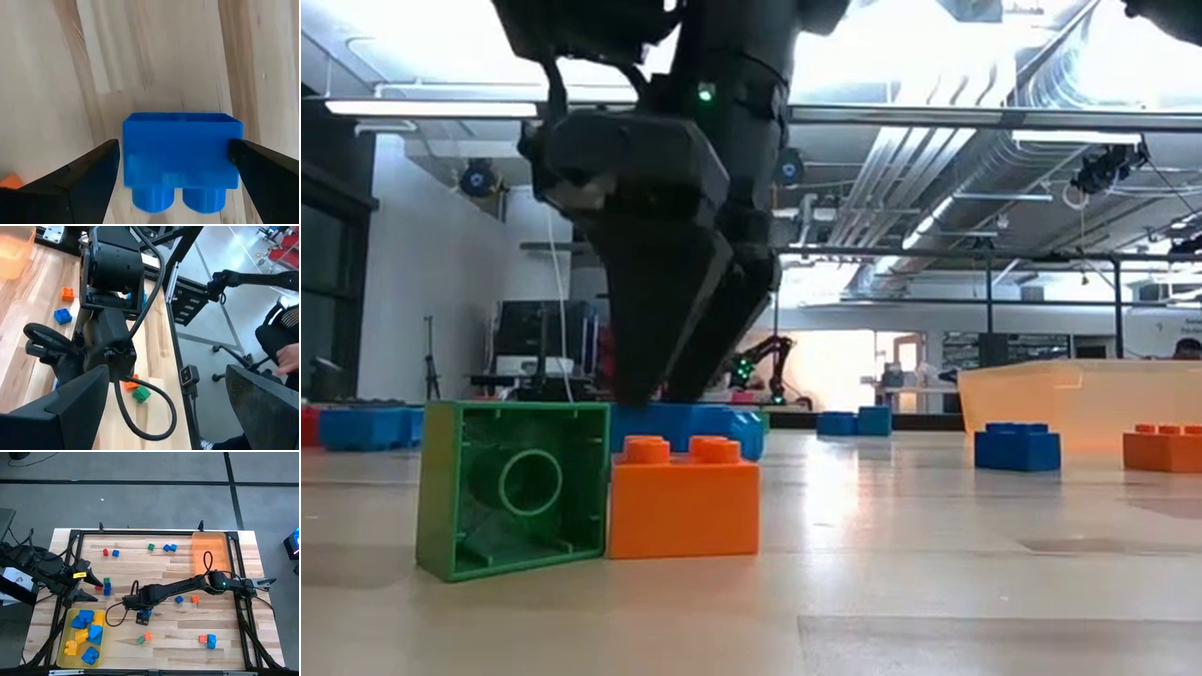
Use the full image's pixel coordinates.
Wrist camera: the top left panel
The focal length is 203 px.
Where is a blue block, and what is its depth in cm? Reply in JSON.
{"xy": [182, 158], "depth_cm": 10.8}
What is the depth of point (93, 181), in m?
0.074
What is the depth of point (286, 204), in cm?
6.9
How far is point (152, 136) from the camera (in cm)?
10.7
